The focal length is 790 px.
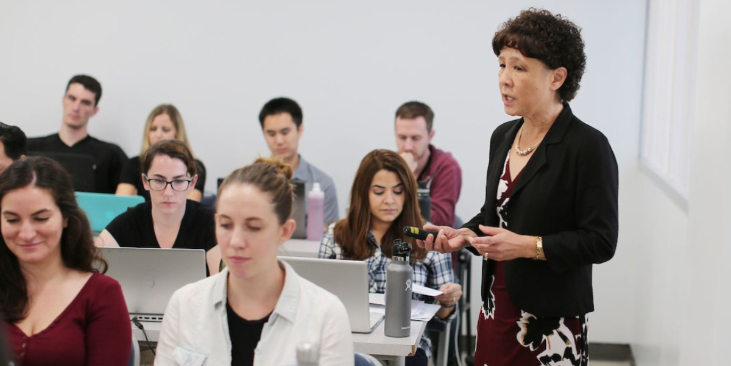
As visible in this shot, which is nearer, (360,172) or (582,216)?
(582,216)

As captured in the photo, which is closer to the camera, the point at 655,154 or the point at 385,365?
the point at 385,365

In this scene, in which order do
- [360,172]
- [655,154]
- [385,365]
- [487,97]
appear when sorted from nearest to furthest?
[385,365] < [360,172] < [655,154] < [487,97]

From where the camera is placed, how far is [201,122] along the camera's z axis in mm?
5082

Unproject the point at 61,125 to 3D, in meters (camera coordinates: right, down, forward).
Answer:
(-2.03, -0.38, 5.26)

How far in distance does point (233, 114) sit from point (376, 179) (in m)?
2.15

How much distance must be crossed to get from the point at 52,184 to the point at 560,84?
135cm

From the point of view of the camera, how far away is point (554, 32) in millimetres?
1988

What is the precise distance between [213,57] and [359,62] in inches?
37.4

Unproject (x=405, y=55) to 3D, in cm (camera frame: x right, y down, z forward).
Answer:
(25, -79, 486)

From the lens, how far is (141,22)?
511 cm

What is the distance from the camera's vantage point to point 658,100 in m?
3.99

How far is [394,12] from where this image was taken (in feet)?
16.0

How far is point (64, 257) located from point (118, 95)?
3.28m

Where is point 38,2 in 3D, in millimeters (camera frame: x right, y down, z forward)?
(-2169, -1195, 5219)

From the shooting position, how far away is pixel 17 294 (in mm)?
2012

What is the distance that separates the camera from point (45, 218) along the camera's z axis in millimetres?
2023

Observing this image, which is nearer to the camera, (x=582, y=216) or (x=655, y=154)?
(x=582, y=216)

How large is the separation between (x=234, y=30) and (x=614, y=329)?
9.75 ft

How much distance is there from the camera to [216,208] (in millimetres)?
1789

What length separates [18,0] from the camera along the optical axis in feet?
17.2

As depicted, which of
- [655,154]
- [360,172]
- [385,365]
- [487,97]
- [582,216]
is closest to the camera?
[582,216]

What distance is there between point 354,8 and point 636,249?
2222 mm
